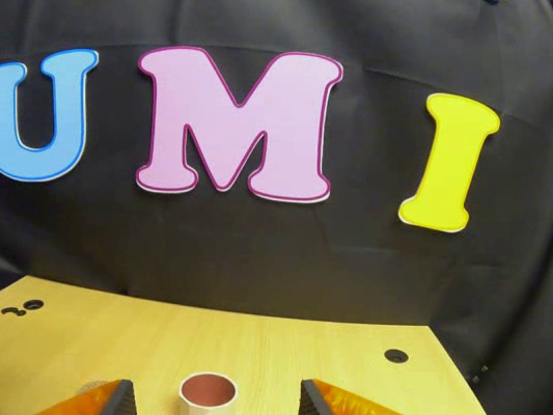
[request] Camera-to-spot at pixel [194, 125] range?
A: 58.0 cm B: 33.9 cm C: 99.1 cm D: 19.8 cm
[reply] A
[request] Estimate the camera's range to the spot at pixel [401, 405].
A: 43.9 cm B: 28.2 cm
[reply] A
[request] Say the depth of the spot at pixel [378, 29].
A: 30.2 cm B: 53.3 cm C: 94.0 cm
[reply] B
